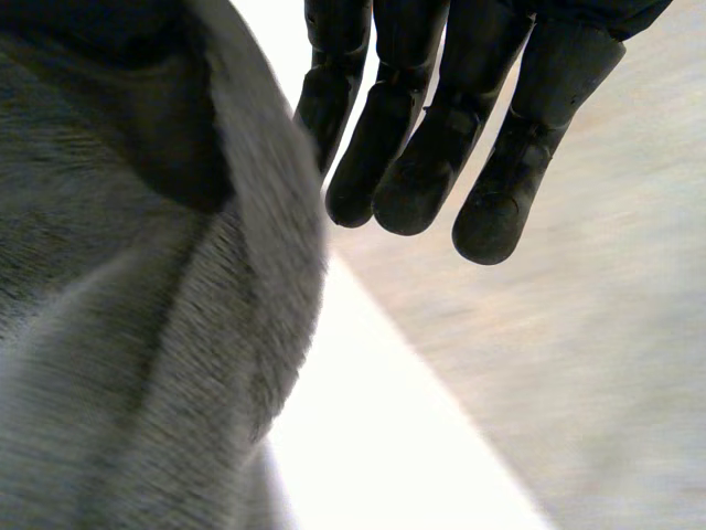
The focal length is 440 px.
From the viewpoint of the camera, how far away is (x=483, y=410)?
1.838 ft

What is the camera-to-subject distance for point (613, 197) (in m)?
0.531

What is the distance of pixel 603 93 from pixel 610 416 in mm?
411

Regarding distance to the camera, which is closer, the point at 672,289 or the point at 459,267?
the point at 672,289

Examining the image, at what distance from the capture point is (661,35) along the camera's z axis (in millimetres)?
548

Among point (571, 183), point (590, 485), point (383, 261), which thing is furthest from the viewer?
point (383, 261)

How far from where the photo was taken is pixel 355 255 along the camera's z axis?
0.786 metres

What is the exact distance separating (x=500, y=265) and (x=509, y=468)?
0.257m

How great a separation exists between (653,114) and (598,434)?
38.7cm

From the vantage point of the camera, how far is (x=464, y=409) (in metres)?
0.574

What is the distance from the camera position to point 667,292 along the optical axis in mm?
468

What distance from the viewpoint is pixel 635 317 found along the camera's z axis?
0.480 metres

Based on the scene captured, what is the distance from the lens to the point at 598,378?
1.599 ft

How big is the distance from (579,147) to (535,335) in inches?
10.13

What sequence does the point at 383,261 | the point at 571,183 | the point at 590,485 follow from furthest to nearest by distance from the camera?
the point at 383,261
the point at 571,183
the point at 590,485

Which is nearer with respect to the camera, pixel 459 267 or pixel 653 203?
pixel 653 203

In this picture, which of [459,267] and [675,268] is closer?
[675,268]

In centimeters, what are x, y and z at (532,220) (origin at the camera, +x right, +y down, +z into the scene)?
(24.9, -5.6, 59.1)

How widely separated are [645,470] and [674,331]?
0.478 feet

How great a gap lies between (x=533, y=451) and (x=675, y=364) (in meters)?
0.179

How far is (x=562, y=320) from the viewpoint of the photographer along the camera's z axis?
0.529 m

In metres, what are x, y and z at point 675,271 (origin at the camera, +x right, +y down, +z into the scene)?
(0.356, 0.010, 0.469)

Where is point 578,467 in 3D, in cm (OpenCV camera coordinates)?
(25.3, 22.7, 47.5)
